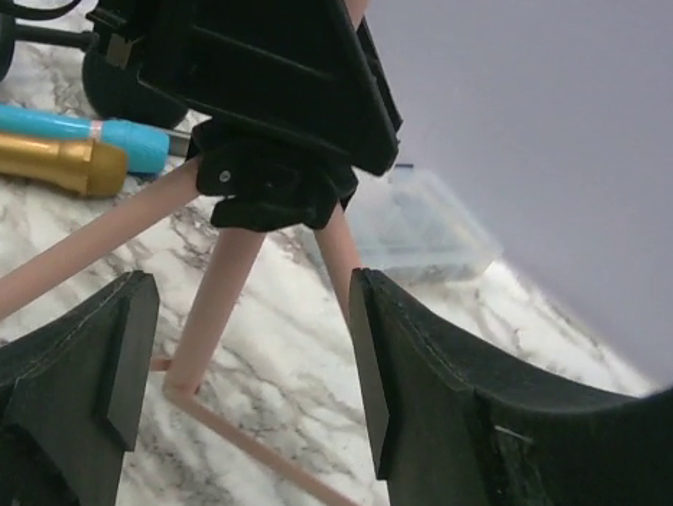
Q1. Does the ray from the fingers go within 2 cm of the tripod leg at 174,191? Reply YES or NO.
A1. NO.

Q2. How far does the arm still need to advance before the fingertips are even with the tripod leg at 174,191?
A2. Something like 5.4 cm.

